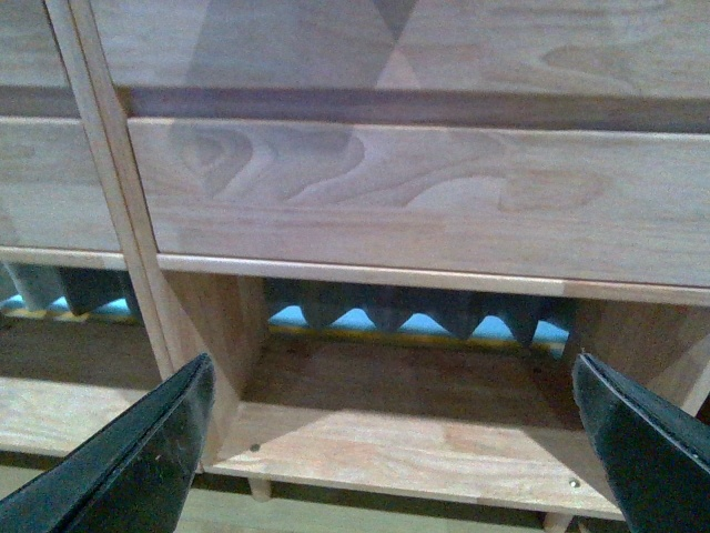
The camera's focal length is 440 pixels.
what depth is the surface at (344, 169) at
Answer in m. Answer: It's about 0.373 meters away.
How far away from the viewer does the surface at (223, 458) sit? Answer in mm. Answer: The depth is 620 millimeters.
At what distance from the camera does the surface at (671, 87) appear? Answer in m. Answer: The surface at (671, 87) sits about 0.306 meters away.
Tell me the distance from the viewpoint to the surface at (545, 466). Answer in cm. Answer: Approximately 61.0 centimeters.
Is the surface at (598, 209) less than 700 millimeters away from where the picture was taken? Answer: Yes
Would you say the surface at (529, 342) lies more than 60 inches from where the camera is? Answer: No
